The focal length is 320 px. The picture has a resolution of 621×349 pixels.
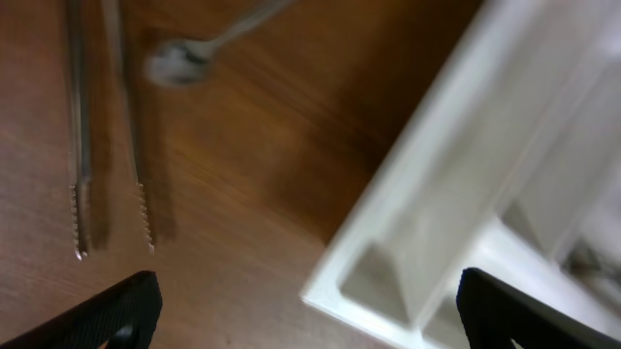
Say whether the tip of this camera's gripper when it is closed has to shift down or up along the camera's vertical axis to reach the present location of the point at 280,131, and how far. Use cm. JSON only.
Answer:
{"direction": "up", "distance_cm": 6.4}

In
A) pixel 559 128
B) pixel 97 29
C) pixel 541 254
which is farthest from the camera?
pixel 559 128

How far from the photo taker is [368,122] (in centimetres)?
23.6

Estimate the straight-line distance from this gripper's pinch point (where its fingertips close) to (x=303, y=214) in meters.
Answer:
0.139

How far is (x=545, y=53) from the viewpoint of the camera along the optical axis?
0.255 m

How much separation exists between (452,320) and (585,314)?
11.5 centimetres

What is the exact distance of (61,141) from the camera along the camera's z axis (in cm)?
18.6

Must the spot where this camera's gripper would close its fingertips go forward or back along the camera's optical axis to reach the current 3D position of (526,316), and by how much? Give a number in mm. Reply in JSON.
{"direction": "back", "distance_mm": 29}

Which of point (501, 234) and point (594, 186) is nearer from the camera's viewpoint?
point (501, 234)

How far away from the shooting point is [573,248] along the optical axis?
31.4 centimetres

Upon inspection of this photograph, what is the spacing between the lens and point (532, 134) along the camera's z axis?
0.754 feet

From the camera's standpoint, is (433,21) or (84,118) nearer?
(84,118)

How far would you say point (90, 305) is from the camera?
70 millimetres

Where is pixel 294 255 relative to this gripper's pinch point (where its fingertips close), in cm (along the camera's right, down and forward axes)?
(-1.2, 2.7, 14.2)

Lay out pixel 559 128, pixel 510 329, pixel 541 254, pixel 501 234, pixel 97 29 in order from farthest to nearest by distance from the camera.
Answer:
1. pixel 559 128
2. pixel 541 254
3. pixel 501 234
4. pixel 97 29
5. pixel 510 329

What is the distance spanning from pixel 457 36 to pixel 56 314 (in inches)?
13.52

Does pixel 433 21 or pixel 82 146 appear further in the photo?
pixel 433 21

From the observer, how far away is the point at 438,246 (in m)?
0.244

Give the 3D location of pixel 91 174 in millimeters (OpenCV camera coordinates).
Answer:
(-136, 0, 193)

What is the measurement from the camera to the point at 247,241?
0.742 feet

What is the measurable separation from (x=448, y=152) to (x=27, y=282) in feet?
1.013

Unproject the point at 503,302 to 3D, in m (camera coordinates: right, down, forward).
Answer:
(0.045, 0.030, 0.074)

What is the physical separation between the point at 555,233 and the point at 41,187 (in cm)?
37.2

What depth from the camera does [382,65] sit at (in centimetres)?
23.1

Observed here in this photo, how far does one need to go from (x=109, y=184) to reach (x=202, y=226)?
0.063 m

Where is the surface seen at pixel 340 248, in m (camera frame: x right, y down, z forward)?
(0.017, 0.045, 0.192)
